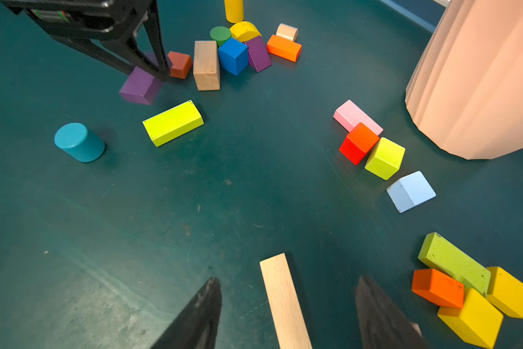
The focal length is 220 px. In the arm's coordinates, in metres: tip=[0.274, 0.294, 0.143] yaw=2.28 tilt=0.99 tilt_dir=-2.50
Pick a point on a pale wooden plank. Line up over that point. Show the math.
Pale wooden plank: at (285, 307)
Going straight down, the gripper lands at: (272, 297)
Gap right in the image ≈ 0.012 m
Gap up in the image ≈ -0.008 m
Image right, in the arm's axes = (cos(yaw), sin(yaw)) = (cos(2.28), sin(2.28)) = (-0.651, 0.759)
Image up, in the arm's axes = (-sin(yaw), cos(yaw)) = (-0.759, -0.651)
Move = gap right × image right + gap up × image up = 0.012 × (-0.651, 0.759) + (-0.008) × (-0.759, -0.651) = (-0.002, 0.014) m
Goal = tip + move = (0.274, 0.294) + (-0.002, 0.014) = (0.272, 0.308) m
Distance to move = √((-0.002)² + 0.014²) = 0.014 m
Lined up before the move (within 0.02 m)? 0.014 < 0.02, so yes
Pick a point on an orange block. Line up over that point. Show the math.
Orange block: at (283, 47)
Going straight down, the gripper lands at: (272, 297)
Gap right in the image ≈ 0.006 m
Gap up in the image ≈ 0.319 m
Image right, in the arm's axes = (cos(yaw), sin(yaw)) = (cos(2.28), sin(2.28)) = (-0.651, 0.759)
Image up, in the arm's axes = (-sin(yaw), cos(yaw)) = (-0.759, -0.651)
Move = gap right × image right + gap up × image up = 0.006 × (-0.651, 0.759) + 0.319 × (-0.759, -0.651) = (-0.246, -0.203) m
Goal = tip + move = (0.274, 0.294) + (-0.246, -0.203) = (0.028, 0.091) m
Distance to move = √((-0.246)² + (-0.203)²) = 0.319 m
Lined up before the move (within 0.02 m)? 0.319 ≥ 0.02, so no
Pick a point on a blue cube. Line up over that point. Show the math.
Blue cube: at (234, 55)
Going straight down, the gripper lands at: (272, 297)
Gap right in the image ≈ -0.062 m
Gap up in the image ≈ 0.270 m
Image right, in the arm's axes = (cos(yaw), sin(yaw)) = (cos(2.28), sin(2.28)) = (-0.651, 0.759)
Image up, in the arm's axes = (-sin(yaw), cos(yaw)) = (-0.759, -0.651)
Move = gap right × image right + gap up × image up = -0.062 × (-0.651, 0.759) + 0.270 × (-0.759, -0.651) = (-0.165, -0.223) m
Goal = tip + move = (0.274, 0.294) + (-0.165, -0.223) = (0.109, 0.071) m
Distance to move = √((-0.165)² + (-0.223)²) = 0.277 m
Lined up before the move (within 0.02 m)? 0.277 ≥ 0.02, so no
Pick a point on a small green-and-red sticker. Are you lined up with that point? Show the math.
Small green-and-red sticker: at (49, 14)
Going straight down, the gripper lands at: (272, 297)
Gap right in the image ≈ -0.181 m
Gap up in the image ≈ 0.171 m
Image right, in the arm's axes = (cos(yaw), sin(yaw)) = (cos(2.28), sin(2.28)) = (-0.651, 0.759)
Image up, in the arm's axes = (-sin(yaw), cos(yaw)) = (-0.759, -0.651)
Move = gap right × image right + gap up × image up = -0.181 × (-0.651, 0.759) + 0.171 × (-0.759, -0.651) = (-0.012, -0.249) m
Goal = tip + move = (0.274, 0.294) + (-0.012, -0.249) = (0.262, 0.045) m
Distance to move = √((-0.012)² + (-0.249)²) = 0.249 m
Lined up (within 0.02 m)? 0.249 ≥ 0.02, so no
